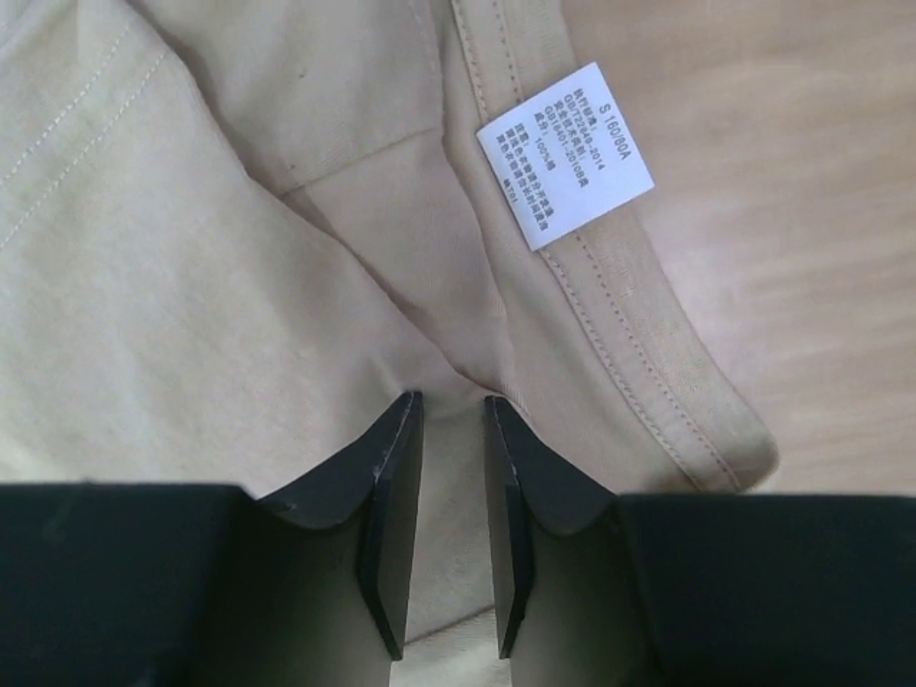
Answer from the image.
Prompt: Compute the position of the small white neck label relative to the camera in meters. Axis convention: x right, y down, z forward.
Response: (0.024, -0.043, 0.131)

